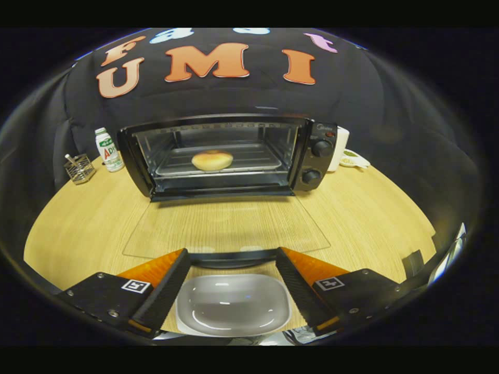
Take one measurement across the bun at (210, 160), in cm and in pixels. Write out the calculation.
True span ≈ 7.3 cm
Edge pixels: (192, 163), (232, 158)
Apparent span = sqrt((232 - 192)^2 + (163 - 158)^2) = 40 px
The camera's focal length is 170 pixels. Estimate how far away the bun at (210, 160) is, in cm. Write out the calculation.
Depth = focal length * true span / apparent span = 170 * 7.3 / 40 = 31.0 cm
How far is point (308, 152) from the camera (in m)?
0.266
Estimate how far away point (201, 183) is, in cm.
32.7
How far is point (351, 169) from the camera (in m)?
0.501
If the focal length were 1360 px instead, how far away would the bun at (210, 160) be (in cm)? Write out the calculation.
Depth = focal length * true span / apparent span = 1360 * 7.3 / 40 = 248.2 cm
